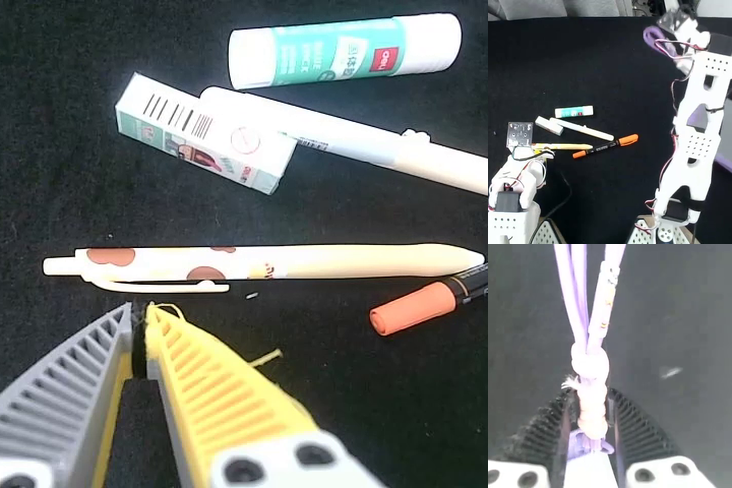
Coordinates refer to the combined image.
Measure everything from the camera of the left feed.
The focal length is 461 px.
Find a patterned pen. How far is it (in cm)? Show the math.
Location: (280, 262)
Edge pixels: (43, 271), (481, 265)
Size in the image = √((481 − 43)² + (271 − 265)²) = 438 px
Actual size ≈ 15.1 cm
Distance = focal length × actual size / size in the image = 461 × 15.1 / 438 = 15.9 cm
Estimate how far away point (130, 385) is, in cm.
15.1
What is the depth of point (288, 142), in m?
0.162
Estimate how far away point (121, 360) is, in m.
0.118
